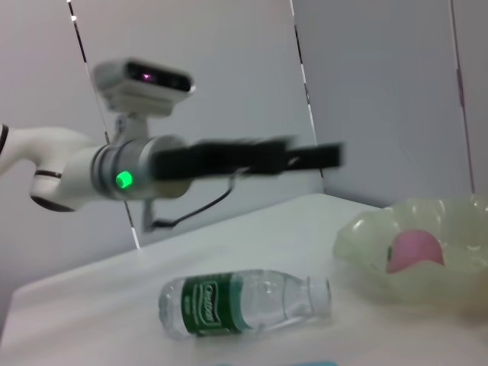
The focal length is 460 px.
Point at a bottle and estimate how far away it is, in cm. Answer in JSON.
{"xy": [232, 303], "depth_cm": 46.5}
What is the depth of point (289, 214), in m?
0.873
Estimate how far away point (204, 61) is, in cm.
86.7
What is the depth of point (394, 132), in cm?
72.3
